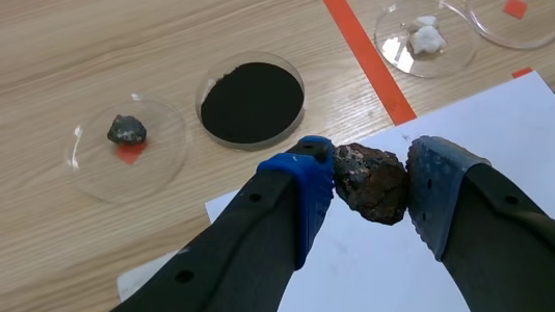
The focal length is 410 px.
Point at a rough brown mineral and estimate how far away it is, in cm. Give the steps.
Position in the image: (370, 176)
Edges: (368, 219), (372, 149)
Size in the image = √((372 - 368)² + (219 - 149)²) = 70 px
True size ≈ 2.7 cm
Distance = focal length × true size / size in the image = 410 × 2.7 / 70 = 15.8 cm
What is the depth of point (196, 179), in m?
0.307
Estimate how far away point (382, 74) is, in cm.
34.8
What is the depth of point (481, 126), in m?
0.328
